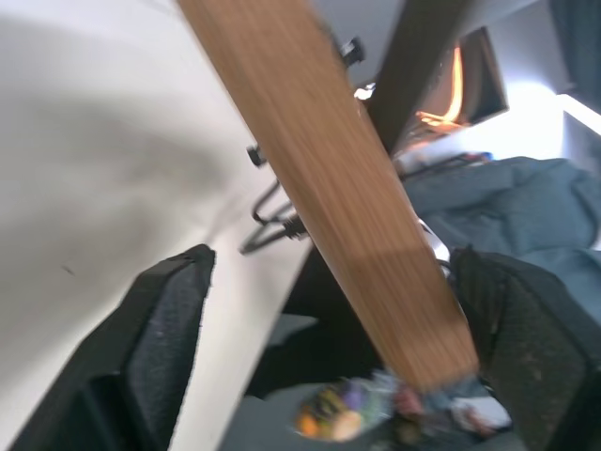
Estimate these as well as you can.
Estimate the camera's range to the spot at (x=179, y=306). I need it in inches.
Approximately 3.1in.

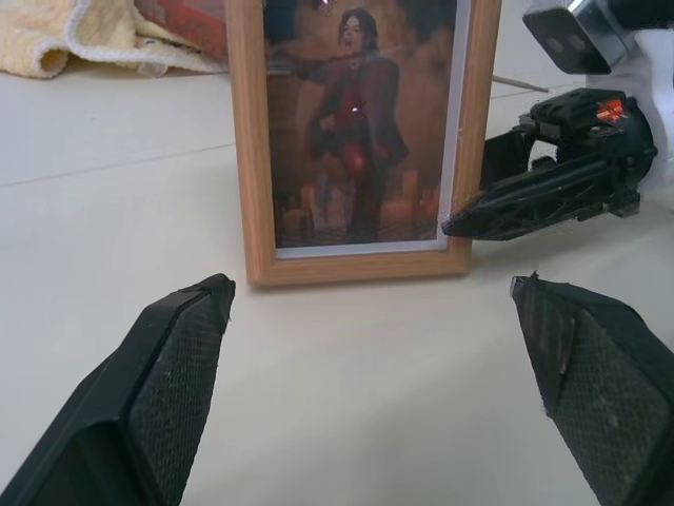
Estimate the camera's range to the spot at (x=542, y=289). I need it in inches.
Approximately 3.4in.

